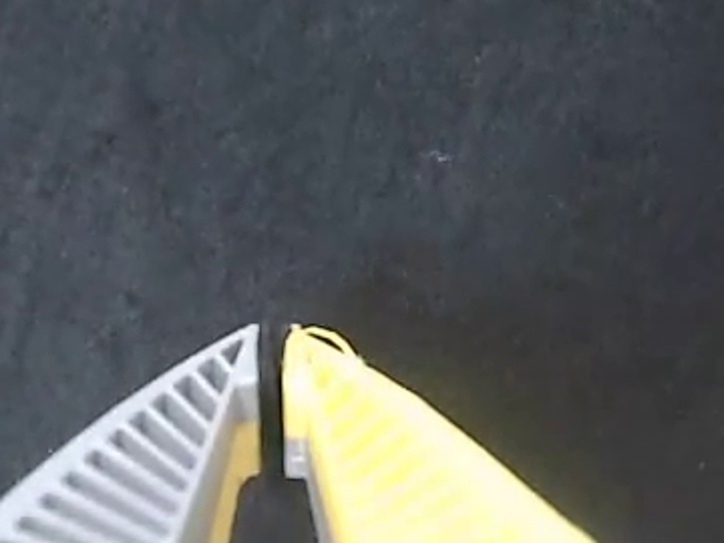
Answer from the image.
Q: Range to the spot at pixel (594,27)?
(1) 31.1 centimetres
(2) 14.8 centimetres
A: 2
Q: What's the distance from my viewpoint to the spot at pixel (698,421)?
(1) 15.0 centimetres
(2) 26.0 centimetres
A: 1
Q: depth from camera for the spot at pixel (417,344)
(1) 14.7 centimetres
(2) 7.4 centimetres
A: 1
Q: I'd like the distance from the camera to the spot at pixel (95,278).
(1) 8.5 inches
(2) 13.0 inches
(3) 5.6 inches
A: 3
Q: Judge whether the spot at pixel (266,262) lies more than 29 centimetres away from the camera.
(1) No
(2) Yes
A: 1
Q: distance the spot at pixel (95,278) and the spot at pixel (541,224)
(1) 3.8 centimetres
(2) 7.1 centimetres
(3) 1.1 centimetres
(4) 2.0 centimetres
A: 2
